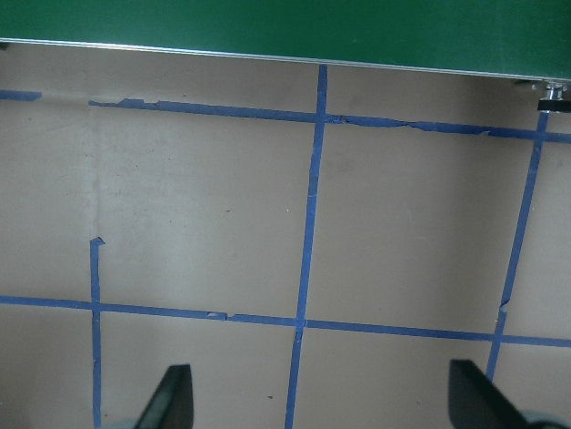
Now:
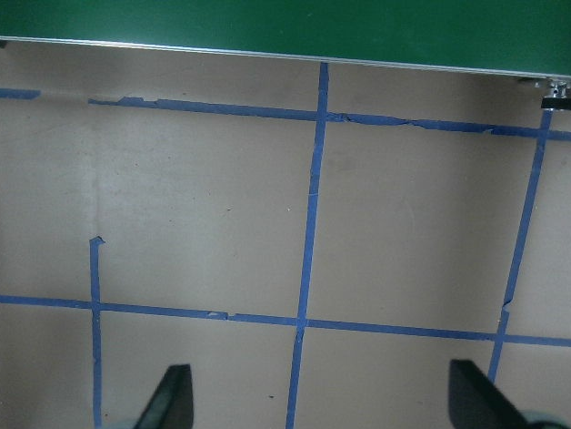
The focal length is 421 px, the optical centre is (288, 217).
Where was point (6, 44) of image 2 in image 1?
[7, 46]
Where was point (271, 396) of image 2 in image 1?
[270, 396]
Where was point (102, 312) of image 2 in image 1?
[102, 313]
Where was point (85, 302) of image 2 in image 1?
[85, 303]
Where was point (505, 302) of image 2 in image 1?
[503, 303]
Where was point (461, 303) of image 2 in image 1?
[459, 304]
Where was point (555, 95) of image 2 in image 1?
[551, 97]
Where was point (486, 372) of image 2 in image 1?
[485, 372]
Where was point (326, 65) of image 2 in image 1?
[325, 67]
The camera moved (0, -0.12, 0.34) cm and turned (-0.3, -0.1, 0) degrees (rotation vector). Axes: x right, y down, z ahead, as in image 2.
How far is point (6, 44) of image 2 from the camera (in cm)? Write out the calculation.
Match in image 1: (7, 46)
Lens distortion: small
Corrected for the turn = (7, 46) rotated by (0.3, 0.1, 0) degrees = (7, 44)
Disparity in x = 7 - 6 = 1 px, too small to triangulate
Estimated depth: about 43.8 cm
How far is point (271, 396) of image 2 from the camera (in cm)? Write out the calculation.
Match in image 1: (270, 396)
Lens distortion: small
Corrected for the turn = (270, 396) rotated by (0.3, 0.1, 0) degrees = (271, 393)
Disparity in y = 393 - 396 = -3 px, too small to triangulate
Estimated depth: about 52.8 cm
